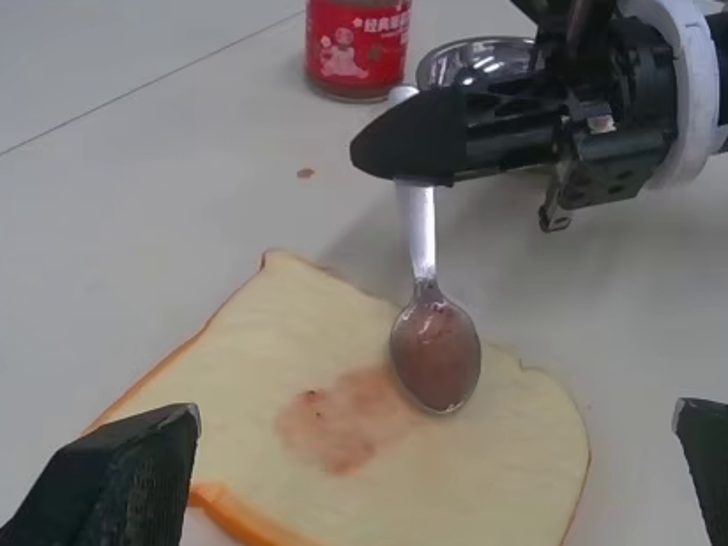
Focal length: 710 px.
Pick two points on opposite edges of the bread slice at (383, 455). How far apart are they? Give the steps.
True span ~ 13.9 cm
Endpoints: (168, 358), (562, 537)
Span in the image = sqrt((562 - 168)**2 + (537 - 358)**2) = 433 px
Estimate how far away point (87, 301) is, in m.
0.27
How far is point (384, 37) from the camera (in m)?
0.38
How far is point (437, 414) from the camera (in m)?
0.23
